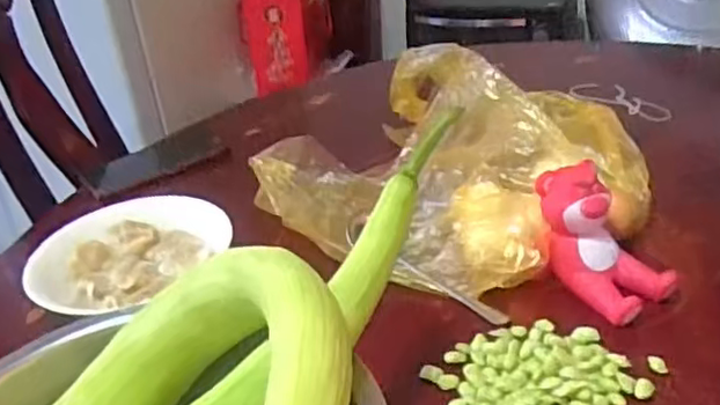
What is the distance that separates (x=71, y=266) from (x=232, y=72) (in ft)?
4.377

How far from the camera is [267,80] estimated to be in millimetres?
1822

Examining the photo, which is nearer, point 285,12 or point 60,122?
point 60,122

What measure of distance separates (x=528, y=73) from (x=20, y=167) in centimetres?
78.4

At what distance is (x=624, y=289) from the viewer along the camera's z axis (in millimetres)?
576

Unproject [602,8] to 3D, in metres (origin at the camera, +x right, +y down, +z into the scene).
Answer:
(0.506, -0.405, 1.547)

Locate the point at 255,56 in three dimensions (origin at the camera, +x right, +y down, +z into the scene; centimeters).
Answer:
(-25.8, -36.1, 182.8)

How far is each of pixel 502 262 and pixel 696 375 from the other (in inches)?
6.19

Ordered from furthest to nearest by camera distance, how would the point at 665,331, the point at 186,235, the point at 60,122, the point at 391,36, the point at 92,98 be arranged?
the point at 391,36, the point at 92,98, the point at 60,122, the point at 186,235, the point at 665,331

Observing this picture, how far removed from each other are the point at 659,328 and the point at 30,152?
78.7cm

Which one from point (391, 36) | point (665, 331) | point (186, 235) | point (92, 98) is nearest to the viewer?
point (665, 331)

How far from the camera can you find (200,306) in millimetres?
439

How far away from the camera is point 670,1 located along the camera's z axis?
4.554 ft

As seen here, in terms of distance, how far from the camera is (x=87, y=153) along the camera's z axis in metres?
1.183

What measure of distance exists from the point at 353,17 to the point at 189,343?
1.689 metres

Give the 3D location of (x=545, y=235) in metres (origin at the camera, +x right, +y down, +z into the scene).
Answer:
(0.150, 0.027, 0.597)

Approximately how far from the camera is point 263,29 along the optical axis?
1.770m

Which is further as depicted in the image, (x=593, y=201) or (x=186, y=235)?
(x=186, y=235)

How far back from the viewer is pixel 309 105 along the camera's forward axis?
99.6 cm

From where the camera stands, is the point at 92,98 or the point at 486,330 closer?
the point at 486,330

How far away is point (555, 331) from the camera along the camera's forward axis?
557 mm

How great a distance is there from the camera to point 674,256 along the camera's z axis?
25.17 inches

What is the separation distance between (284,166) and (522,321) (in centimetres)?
31.5
